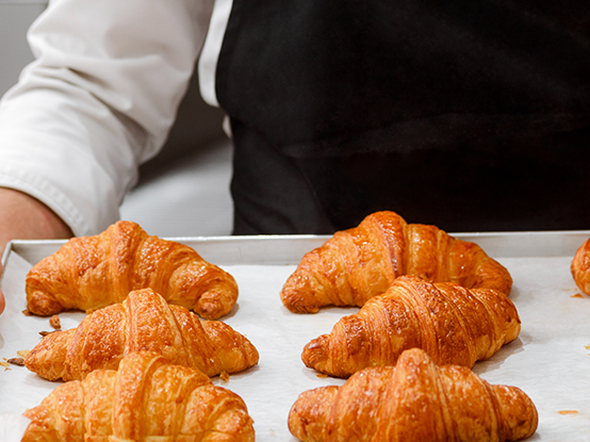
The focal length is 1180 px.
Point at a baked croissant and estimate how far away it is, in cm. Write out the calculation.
Location: (413, 408)
Edge pixels: (290, 412), (533, 406)
Apparent size = √((533 − 290)² + (412 − 406)²) = 243 px
Physical size ≈ 13.5 cm
Depth = focal length × physical size / apparent size = 1180 × 13.5 / 243 = 65.6 cm
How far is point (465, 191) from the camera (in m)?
0.919
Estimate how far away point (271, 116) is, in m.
0.939
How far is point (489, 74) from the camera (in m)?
0.884
